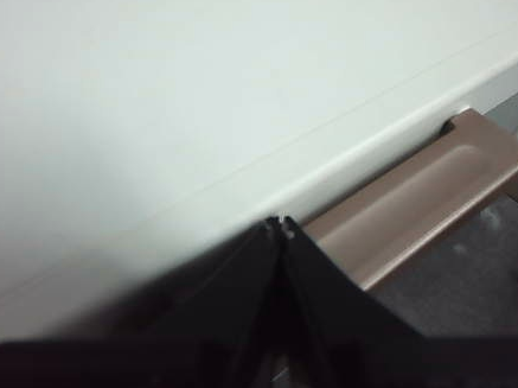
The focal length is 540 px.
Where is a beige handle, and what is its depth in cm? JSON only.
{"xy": [424, 198], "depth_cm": 16.3}
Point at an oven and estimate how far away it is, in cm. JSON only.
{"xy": [189, 19], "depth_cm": 18.8}
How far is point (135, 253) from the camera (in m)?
0.125
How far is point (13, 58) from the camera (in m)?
0.165
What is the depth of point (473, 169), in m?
0.174
